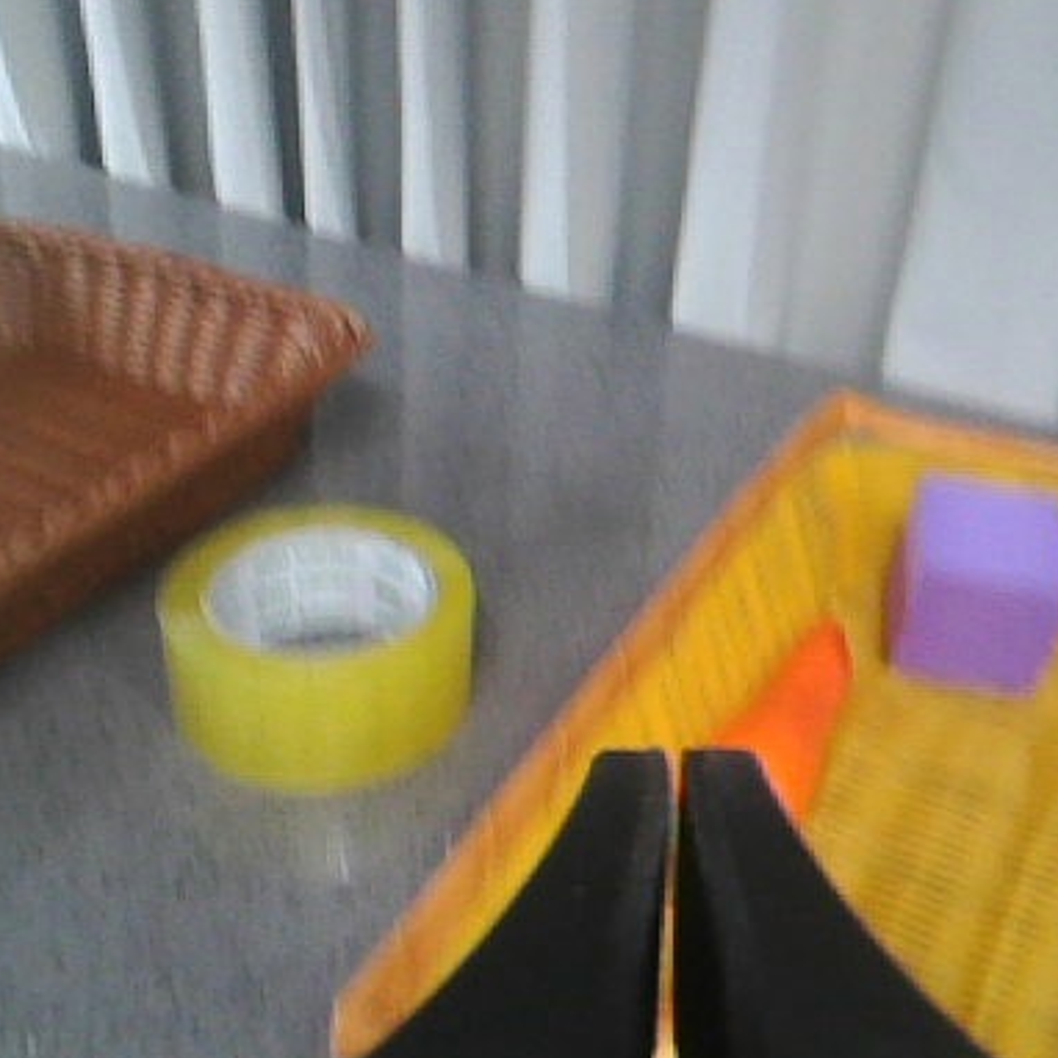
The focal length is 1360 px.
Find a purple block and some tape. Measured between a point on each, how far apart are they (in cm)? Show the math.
Purple block: at (979, 599), depth ≈ 50.9 cm
Tape: at (314, 627), depth ≈ 52.8 cm
Gap across the image ≈ 25.3 cm
Depth gap = 52.8 - 50.9 = 1.9 cm
Total distance = sqrt(gap across the image^2 + depth gap^2) = sqrt(25.3^2 + 1.9^2) = 25.4 cm
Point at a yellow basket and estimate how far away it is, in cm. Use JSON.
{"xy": [1023, 851], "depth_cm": 47.5}
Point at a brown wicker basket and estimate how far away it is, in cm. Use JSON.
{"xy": [31, 405], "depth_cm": 63.6}
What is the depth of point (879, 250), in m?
0.776
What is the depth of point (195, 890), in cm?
43.3
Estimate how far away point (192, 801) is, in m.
0.463
